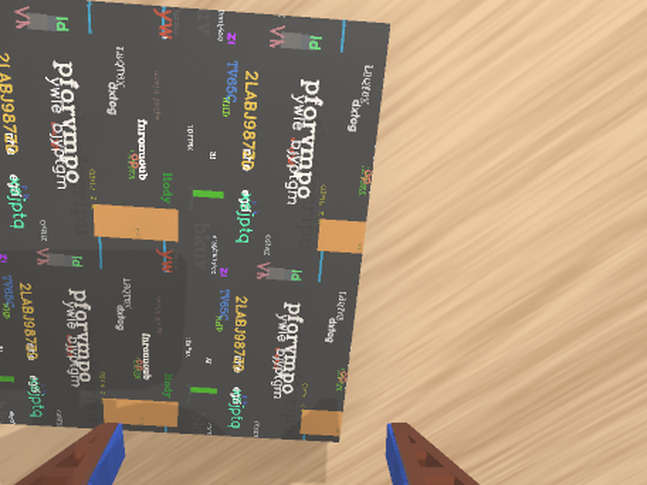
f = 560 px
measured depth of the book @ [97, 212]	15.9 cm
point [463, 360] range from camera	19.6 cm
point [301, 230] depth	16.5 cm
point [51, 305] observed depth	16.7 cm
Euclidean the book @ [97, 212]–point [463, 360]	13.0 cm
